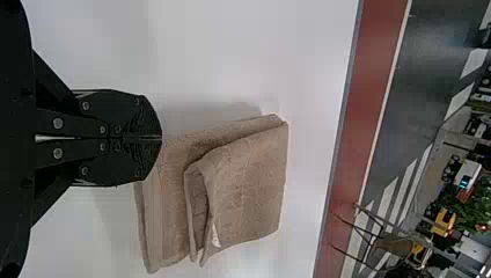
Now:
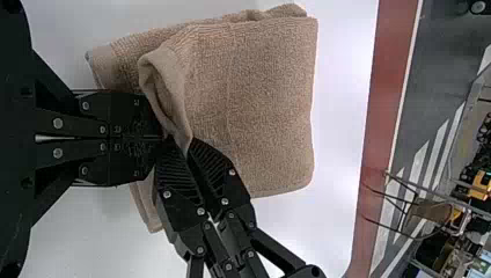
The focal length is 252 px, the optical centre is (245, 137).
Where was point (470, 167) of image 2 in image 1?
[435, 204]
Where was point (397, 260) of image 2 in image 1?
out of view
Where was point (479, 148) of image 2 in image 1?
[444, 187]
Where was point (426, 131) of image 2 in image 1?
[397, 167]
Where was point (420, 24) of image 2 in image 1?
[396, 74]
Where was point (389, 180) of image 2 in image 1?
[359, 212]
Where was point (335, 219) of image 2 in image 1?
[297, 257]
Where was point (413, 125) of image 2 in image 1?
[385, 162]
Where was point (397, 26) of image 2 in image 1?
[375, 73]
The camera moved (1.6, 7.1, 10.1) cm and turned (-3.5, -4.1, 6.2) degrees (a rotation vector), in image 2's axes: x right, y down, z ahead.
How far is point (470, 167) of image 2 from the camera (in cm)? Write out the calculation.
In image 1: (435, 204)
Lens distortion: small
With the camera's turn undone = (435, 204) rotated by (3.5, 4.1, -6.2) degrees = (468, 169)
Disparity in x = 468 - 470 = -2 px, too small to triangulate
Estimated depth ≈ 684.2 cm
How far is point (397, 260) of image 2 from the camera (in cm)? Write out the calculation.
In image 1: out of view, so can't triangulate
Estimated depth ≈ 524.5 cm
